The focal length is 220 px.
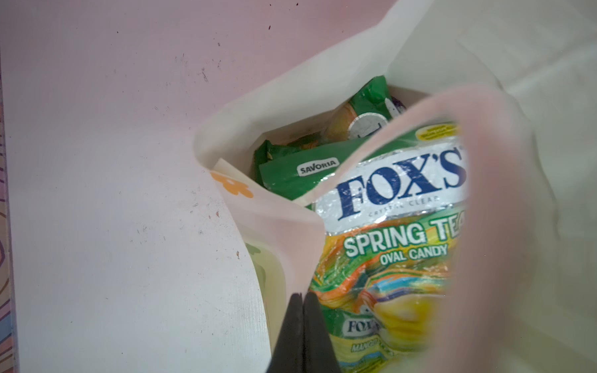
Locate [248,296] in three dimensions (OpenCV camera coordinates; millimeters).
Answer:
(-74, 150, 330)

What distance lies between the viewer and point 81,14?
34.6cm

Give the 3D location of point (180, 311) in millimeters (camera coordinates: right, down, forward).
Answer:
(-171, 170, 329)

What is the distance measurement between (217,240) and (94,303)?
197 millimetres

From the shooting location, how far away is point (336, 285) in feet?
0.41

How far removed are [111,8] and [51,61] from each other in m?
0.12

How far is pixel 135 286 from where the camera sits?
33.0cm

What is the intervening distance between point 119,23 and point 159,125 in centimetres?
16.8

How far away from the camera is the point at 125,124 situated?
338 mm

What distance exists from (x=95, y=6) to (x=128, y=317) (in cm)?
44.9

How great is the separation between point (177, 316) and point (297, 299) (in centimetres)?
32.7

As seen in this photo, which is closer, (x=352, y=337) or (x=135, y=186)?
(x=352, y=337)

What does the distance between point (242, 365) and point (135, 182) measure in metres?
0.30

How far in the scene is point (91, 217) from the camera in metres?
0.33

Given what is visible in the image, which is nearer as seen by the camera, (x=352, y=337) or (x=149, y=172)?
(x=352, y=337)

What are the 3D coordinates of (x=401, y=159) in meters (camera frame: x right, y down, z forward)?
(0.053, -0.013, 0.116)

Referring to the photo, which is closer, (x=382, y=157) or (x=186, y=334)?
(x=382, y=157)

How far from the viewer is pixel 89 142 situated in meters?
0.34

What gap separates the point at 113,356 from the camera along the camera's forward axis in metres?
0.33

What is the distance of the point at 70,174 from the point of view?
0.34 metres

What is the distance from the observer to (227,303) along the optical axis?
330 mm
